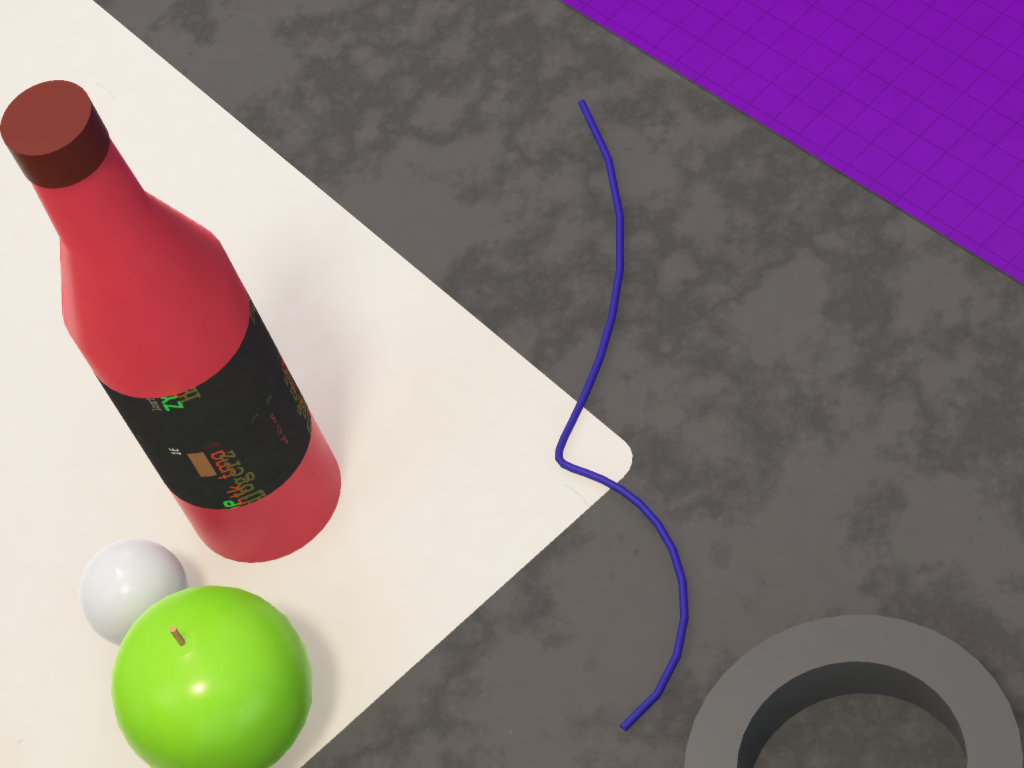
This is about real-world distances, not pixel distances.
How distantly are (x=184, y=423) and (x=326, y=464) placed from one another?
0.088m

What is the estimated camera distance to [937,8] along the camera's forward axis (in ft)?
7.264

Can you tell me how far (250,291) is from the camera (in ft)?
3.528

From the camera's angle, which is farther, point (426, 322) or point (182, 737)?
point (426, 322)

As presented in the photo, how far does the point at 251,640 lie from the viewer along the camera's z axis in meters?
0.914

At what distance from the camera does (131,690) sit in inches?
36.01

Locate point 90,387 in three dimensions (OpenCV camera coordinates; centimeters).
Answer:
(-16.9, 0.1, 106.7)

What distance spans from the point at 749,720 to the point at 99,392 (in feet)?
1.041

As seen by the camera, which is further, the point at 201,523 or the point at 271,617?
the point at 201,523

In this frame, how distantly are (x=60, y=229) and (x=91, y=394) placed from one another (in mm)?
213

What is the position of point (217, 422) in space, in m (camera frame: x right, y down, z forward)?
(-0.102, 0.013, 0.927)

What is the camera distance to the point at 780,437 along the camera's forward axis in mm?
981

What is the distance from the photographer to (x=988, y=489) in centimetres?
95.0

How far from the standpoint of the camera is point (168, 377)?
900mm

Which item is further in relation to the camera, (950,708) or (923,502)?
(923,502)

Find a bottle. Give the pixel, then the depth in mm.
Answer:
[174,338], 888 mm

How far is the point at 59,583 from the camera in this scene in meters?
1.018

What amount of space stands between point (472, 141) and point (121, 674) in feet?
0.949
